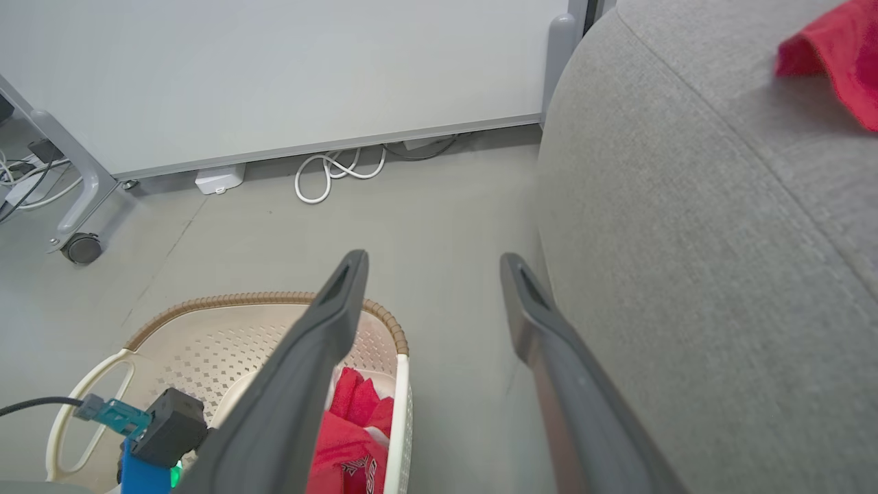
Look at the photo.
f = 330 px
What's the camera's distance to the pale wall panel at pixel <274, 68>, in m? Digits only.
0.550
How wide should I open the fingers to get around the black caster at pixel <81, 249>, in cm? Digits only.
6.5
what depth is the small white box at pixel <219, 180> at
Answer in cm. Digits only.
72.6
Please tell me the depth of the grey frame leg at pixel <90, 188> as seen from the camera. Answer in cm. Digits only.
67.2
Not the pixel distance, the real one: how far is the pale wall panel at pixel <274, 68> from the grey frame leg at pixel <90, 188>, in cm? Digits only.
50.8
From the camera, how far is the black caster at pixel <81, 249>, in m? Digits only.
0.627
